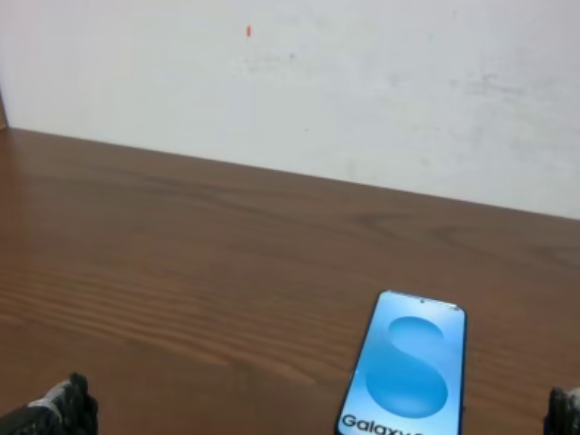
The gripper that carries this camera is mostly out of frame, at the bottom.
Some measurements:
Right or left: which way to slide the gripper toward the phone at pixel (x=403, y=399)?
right
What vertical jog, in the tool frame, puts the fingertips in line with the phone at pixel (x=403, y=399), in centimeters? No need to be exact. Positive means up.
-15
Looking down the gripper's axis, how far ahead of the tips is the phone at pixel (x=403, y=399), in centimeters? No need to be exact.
16
